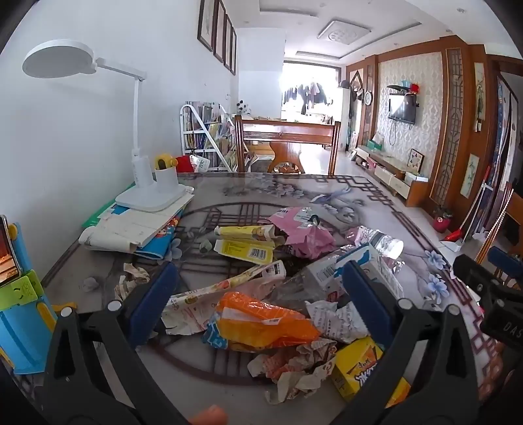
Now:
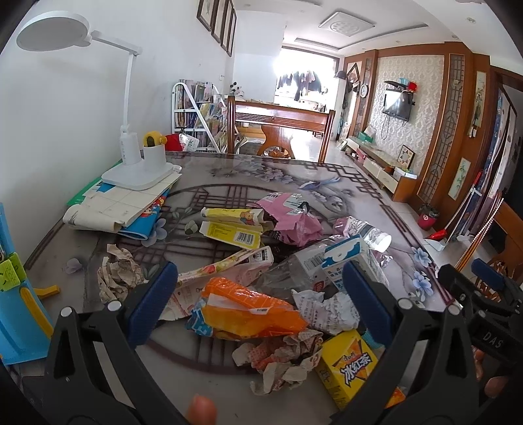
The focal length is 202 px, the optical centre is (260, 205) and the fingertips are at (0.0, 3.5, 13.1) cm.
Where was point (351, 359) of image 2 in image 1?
[366, 366]
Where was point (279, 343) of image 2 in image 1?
[293, 353]
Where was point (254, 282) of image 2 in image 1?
[269, 296]
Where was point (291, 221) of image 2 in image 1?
[301, 234]
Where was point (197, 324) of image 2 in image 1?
[213, 337]
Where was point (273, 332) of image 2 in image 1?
[287, 342]
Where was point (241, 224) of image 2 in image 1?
[254, 241]
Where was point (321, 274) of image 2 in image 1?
[333, 284]
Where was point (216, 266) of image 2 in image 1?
[230, 281]
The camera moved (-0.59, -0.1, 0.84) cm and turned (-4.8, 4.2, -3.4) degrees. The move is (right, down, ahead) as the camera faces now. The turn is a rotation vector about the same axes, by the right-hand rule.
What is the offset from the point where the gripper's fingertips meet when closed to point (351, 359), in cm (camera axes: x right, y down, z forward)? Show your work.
In image 1: (366, 366)
Lens distortion: too large to triangulate
Depth by eye ≈ 14.6 cm
Right of the camera ≈ 9.5 cm
Down from the camera ≈ 16.0 cm
Offset = (right, down, depth) − fingertips = (9.5, 16.0, 14.6) − (0.0, 3.5, 13.1) = (9.5, 12.5, 1.5) cm
Is that point where the fingertips would close? no
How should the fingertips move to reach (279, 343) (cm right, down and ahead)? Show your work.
In image 1: (293, 353)
Lens distortion: too large to triangulate
Depth by eye ≈ 15.6 cm
Right of the camera ≈ 1.8 cm
Down from the camera ≈ 13.0 cm
Offset = (right, down, depth) − fingertips = (1.8, 13.0, 15.6) − (0.0, 3.5, 13.1) = (1.8, 9.5, 2.5) cm
Is that point where the fingertips would close? no
